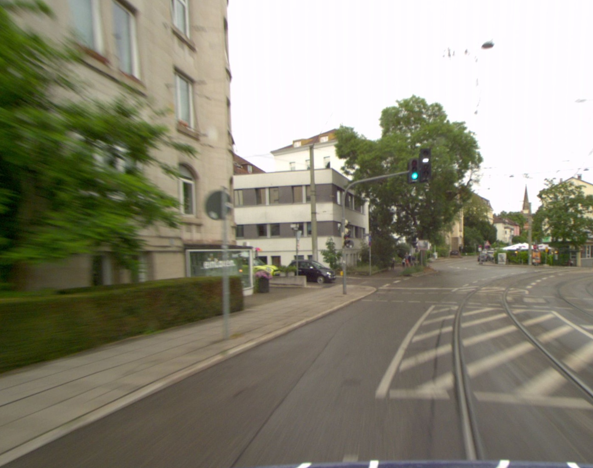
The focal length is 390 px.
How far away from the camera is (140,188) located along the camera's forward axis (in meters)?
9.68

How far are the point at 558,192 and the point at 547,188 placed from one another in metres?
2.22

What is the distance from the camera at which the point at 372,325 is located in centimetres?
979

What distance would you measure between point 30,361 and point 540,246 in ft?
186

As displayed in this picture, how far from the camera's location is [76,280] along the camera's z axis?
1044cm

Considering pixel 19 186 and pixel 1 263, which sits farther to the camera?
pixel 19 186

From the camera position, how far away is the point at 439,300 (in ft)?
45.8

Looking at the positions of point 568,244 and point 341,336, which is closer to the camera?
point 341,336

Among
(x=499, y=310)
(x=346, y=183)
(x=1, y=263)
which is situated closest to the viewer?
(x=1, y=263)

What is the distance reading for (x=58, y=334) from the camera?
22.6 ft

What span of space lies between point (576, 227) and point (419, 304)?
6623cm

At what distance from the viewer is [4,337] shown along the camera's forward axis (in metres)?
6.17

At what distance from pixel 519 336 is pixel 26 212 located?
10.8 m

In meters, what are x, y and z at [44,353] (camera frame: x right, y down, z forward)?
(-3.69, 1.85, 6.66)

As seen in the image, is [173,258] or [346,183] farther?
[346,183]

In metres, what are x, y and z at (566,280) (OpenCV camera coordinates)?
(18.62, 3.06, 23.19)

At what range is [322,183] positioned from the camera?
36.3m

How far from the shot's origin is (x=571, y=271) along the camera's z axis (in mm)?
30525

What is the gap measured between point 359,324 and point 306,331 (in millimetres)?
1523

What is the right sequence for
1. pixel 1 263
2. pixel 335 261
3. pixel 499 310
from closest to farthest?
pixel 1 263 → pixel 499 310 → pixel 335 261

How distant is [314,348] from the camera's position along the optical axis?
761 centimetres

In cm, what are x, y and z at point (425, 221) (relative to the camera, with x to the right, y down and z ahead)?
(1230, -127, 3471)

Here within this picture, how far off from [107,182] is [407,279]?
824 inches
